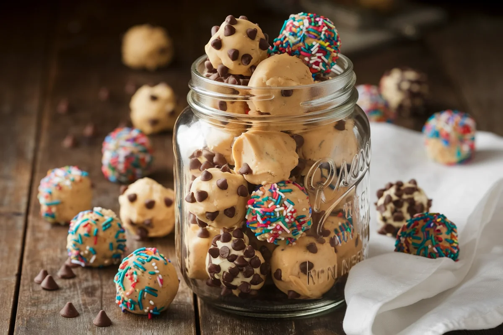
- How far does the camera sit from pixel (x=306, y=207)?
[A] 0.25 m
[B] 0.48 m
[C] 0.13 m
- [B] 0.48 m
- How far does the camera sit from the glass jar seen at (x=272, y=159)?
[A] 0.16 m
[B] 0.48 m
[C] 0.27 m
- [B] 0.48 m
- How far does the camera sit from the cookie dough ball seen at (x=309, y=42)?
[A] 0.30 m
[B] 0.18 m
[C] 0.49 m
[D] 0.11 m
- [C] 0.49 m
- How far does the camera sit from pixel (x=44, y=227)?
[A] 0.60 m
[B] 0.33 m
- [A] 0.60 m
